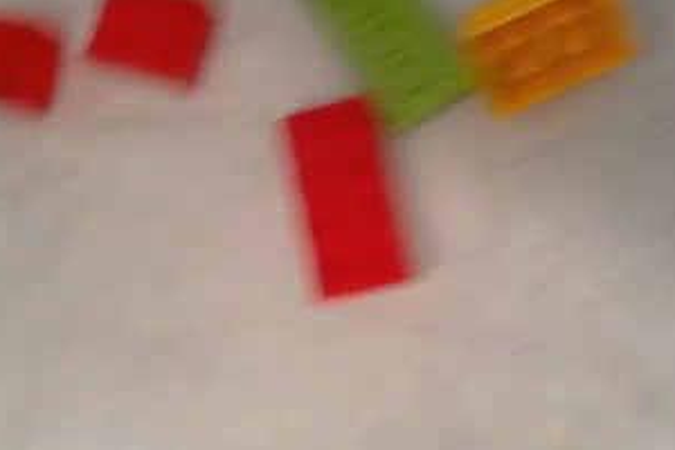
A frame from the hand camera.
Q1. From the camera's view, does putting your hand on the left side of the orange brick near (550,34) and pushing move the orange brick near (550,34) toward the long red brick near (347,196)?
A1. no

Q2. Sliding a ruler held flat across the picture from its bottom edge upward, which of the orange brick near (550,34) or the long red brick near (347,196) does the ruler reach first?
A2. the long red brick

Q3. Which side of centre would the orange brick near (550,34) appear on in a copy of this photo wrongly mirrored left-to-right twice, right or left?
A3. right

